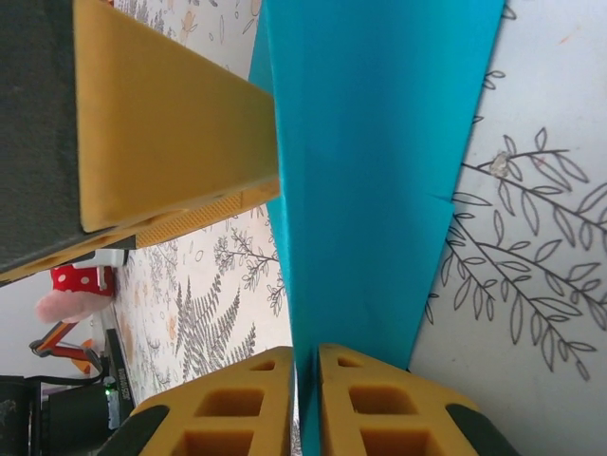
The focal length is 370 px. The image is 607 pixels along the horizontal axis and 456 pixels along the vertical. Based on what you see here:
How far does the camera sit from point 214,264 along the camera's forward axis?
7.11 inches

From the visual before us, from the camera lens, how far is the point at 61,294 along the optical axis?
400mm

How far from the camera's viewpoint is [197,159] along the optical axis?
0.218ft

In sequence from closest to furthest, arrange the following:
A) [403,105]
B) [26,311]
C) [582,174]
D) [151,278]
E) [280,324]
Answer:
[582,174]
[403,105]
[280,324]
[151,278]
[26,311]

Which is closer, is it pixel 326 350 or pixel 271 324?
pixel 326 350

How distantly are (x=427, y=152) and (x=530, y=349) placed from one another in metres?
0.040

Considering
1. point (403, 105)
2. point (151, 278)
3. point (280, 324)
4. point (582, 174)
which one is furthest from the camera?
point (151, 278)

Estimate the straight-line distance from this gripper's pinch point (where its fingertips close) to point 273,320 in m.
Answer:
0.043

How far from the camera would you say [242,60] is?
0.155 m

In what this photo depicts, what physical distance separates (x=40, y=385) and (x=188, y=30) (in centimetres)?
36.2

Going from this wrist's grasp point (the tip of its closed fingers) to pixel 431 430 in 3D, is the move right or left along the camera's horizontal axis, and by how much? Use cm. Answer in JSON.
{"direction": "right", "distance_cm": 1.9}

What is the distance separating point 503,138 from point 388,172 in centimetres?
2.3

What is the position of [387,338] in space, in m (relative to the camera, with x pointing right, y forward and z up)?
(0.019, 0.084, -0.025)

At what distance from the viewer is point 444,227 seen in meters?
0.075

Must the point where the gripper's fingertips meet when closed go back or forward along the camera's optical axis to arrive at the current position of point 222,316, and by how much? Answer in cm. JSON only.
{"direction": "forward", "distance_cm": 8.0}

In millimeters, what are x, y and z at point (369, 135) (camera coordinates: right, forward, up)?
(14, 82, 20)

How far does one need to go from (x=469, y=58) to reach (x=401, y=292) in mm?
48

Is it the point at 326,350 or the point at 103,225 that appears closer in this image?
the point at 103,225

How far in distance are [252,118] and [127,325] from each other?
0.369 m

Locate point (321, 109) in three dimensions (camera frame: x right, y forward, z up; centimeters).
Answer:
(0.4, 8.3, 2.6)

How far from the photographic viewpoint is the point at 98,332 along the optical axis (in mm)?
569

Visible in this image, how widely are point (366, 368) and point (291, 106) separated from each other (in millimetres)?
58

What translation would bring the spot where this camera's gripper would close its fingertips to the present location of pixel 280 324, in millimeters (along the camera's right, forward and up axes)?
(-9, 38, 0)

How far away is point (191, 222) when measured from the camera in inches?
4.78

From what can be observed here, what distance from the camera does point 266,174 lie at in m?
0.079

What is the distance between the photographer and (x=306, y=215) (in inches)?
3.37

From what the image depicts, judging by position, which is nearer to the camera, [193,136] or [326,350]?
[193,136]
